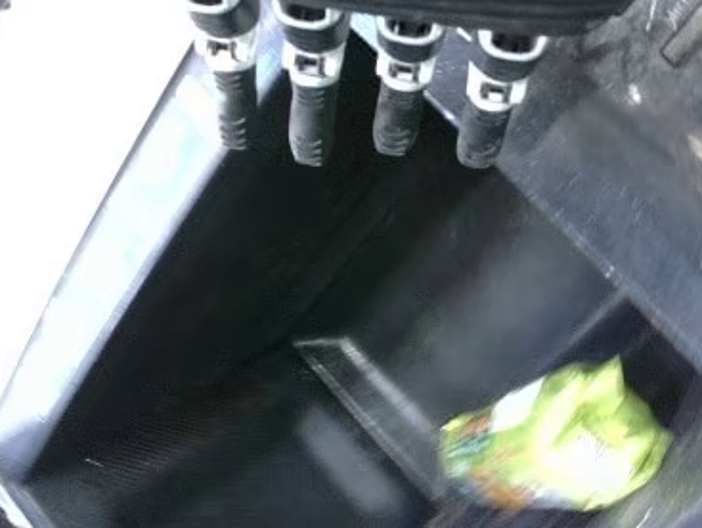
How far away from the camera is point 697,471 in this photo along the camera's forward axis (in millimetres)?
177

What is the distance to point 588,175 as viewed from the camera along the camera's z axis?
5.97 inches

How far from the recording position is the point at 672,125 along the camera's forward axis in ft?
0.43

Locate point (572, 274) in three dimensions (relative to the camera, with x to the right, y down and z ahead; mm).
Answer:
(142, 8, 446)

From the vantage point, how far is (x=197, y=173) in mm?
231

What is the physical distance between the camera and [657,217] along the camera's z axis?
0.15 meters

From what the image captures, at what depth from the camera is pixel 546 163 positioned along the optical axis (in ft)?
0.51

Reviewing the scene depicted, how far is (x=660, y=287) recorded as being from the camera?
6.06 inches

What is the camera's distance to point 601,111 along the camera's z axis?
0.462 ft

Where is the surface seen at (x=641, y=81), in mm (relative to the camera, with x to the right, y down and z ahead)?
(58, -36, 132)

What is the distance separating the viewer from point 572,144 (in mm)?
149
